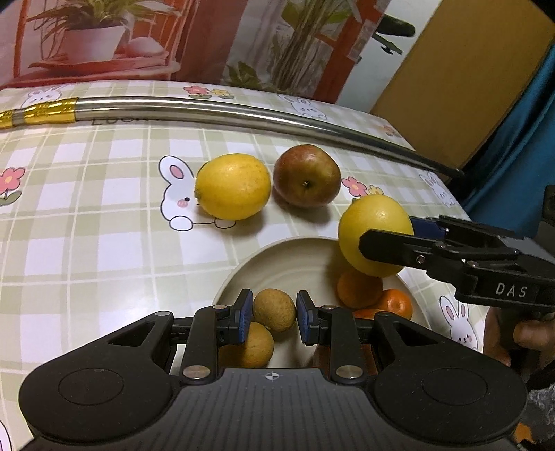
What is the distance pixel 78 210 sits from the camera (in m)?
0.171

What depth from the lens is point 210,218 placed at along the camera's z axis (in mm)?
219

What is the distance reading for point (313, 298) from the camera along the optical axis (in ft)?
0.664

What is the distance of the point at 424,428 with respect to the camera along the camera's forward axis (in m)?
0.035

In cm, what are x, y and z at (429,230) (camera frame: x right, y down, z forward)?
(12.8, -0.3, 18.3)

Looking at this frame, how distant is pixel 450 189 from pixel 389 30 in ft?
2.122

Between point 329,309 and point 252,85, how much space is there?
26.75 inches

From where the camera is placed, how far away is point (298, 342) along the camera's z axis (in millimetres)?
176

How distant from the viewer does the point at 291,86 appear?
0.663 m

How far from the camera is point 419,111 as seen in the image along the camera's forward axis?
0.567 metres

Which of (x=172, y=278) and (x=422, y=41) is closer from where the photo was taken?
(x=172, y=278)

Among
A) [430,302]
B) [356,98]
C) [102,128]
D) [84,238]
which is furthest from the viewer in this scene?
[356,98]

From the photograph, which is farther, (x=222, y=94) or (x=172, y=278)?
(x=222, y=94)

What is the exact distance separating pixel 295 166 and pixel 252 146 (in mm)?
101

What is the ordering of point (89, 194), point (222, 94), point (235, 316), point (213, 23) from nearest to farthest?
point (235, 316)
point (89, 194)
point (222, 94)
point (213, 23)

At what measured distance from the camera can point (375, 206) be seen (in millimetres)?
160

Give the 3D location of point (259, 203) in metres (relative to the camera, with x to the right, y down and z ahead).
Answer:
(-0.010, -0.024, 0.206)

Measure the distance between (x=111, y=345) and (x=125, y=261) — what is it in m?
0.119

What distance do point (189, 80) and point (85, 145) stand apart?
440 mm

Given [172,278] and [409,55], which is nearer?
[172,278]

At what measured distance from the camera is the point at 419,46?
463mm

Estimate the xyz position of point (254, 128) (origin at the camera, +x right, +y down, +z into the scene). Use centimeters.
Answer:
(-2.4, -14.2, 33.0)

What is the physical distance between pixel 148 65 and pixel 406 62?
2.150 feet
